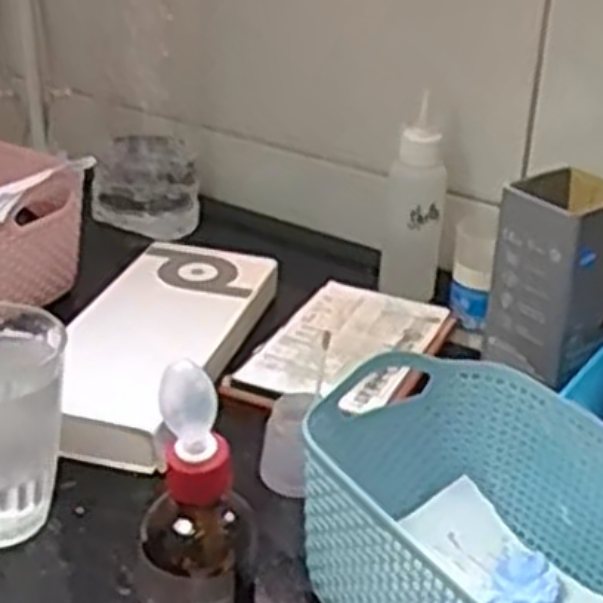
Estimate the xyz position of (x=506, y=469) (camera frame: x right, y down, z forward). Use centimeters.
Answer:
(9.5, 7.8, 49.4)

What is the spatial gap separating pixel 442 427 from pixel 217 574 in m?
0.141

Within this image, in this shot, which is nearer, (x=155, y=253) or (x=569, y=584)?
(x=569, y=584)

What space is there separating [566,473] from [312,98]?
0.576 meters

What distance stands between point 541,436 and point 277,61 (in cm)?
54.1

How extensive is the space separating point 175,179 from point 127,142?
74 millimetres

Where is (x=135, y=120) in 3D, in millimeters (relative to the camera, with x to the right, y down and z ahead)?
(-138, -151, 884)

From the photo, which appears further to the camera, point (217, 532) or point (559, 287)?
point (559, 287)

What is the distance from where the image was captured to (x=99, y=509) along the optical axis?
521mm

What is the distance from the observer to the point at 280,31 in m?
0.906

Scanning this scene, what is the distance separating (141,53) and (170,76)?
0.139 ft

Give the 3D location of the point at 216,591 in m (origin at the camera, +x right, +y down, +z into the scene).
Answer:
(-0.031, 0.107, 0.394)

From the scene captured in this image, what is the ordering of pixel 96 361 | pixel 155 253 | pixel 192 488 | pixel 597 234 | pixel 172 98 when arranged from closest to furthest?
pixel 192 488 → pixel 597 234 → pixel 96 361 → pixel 155 253 → pixel 172 98

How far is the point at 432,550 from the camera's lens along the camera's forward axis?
48.7cm

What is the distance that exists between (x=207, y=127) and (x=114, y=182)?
99 mm

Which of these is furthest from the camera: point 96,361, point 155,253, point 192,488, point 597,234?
point 155,253

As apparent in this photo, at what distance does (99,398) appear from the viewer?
24.36 inches

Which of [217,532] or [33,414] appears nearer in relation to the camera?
[217,532]

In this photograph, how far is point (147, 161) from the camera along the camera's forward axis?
0.844 meters

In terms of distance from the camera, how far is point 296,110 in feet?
3.182

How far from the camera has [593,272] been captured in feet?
1.768

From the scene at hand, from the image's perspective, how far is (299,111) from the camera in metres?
0.973

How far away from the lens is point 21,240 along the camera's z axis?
0.644 meters
